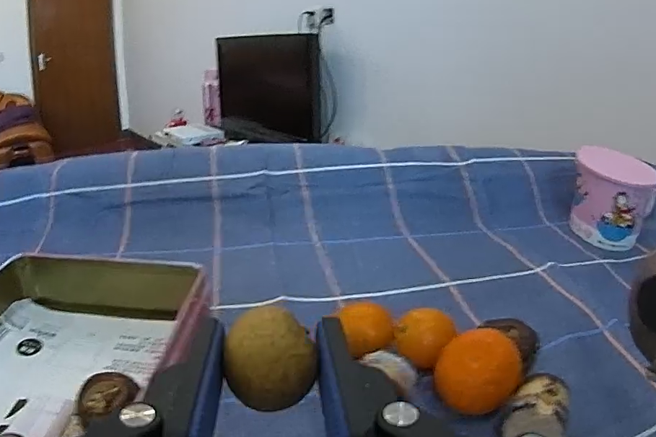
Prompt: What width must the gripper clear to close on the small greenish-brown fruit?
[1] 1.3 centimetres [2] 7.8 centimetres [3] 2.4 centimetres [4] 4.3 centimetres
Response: 3

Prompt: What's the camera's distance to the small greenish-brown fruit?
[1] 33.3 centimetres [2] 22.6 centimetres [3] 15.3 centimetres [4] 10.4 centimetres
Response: 4

